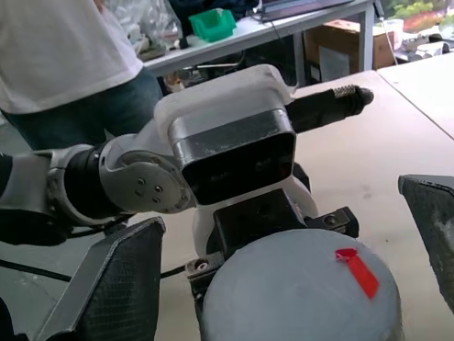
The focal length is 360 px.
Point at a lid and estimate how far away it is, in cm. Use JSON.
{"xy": [293, 301], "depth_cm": 8.3}
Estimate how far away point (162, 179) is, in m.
0.231
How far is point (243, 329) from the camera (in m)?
0.082
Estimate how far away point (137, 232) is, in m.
0.088
